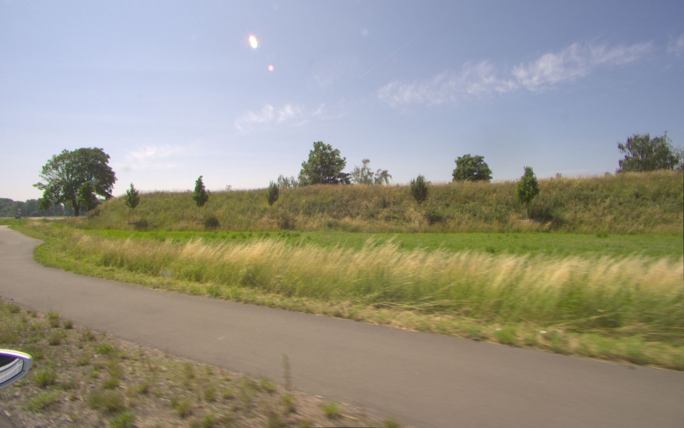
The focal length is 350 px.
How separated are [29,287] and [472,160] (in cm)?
6042

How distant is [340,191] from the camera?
47669mm

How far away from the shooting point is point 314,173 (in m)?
61.4

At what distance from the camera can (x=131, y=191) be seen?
48.2 meters

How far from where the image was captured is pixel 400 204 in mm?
43608

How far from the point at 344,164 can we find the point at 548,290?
53.7 m

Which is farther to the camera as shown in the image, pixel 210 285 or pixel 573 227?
pixel 573 227

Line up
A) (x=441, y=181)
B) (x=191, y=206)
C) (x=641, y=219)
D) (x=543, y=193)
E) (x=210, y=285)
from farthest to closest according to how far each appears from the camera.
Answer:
(x=191, y=206), (x=441, y=181), (x=543, y=193), (x=641, y=219), (x=210, y=285)

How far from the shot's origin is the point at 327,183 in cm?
5836

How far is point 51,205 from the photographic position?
7174 centimetres

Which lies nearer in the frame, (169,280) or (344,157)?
(169,280)

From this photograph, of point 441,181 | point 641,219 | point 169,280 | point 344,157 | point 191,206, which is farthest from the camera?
point 344,157

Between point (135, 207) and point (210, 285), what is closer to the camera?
point (210, 285)

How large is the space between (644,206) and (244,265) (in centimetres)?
4399

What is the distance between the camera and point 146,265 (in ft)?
40.5

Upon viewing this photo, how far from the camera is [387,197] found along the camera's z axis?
147 ft

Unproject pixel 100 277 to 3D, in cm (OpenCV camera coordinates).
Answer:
(-744, 169, 1076)

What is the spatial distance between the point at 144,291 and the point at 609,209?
1730 inches

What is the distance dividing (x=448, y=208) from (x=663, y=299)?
37.0 meters

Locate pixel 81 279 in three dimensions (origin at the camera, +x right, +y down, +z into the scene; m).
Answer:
(-7.80, 1.68, 10.43)

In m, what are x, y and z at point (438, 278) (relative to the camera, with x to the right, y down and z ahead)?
(1.89, 1.10, 6.93)

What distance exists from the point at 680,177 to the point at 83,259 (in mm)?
55792

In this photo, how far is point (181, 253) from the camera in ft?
39.1
